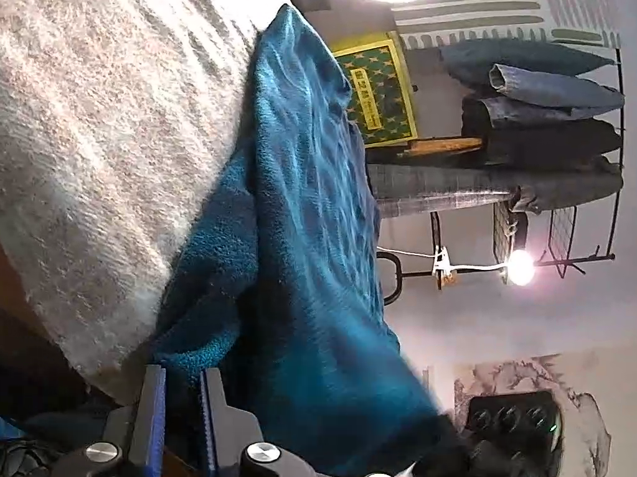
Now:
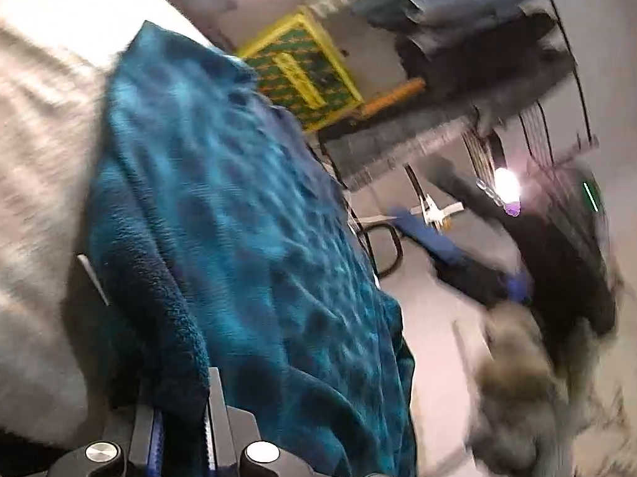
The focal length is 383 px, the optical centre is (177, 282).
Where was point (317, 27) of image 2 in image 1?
[400, 55]
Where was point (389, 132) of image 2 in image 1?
[432, 177]
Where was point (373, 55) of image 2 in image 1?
[439, 100]
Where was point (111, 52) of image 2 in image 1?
[250, 25]
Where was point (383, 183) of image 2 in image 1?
[406, 221]
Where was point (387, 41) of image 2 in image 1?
[458, 93]
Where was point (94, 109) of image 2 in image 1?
[240, 83]
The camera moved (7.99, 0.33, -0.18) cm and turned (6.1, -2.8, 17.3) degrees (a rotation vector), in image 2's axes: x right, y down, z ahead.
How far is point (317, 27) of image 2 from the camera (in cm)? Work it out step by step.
Same point in image 1: (400, 55)
Lens distortion: too large to triangulate
Depth ≈ 93.4 cm
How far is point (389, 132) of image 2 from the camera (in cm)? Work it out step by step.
Same point in image 1: (432, 177)
Lens distortion: too large to triangulate
Depth ≈ 102.1 cm
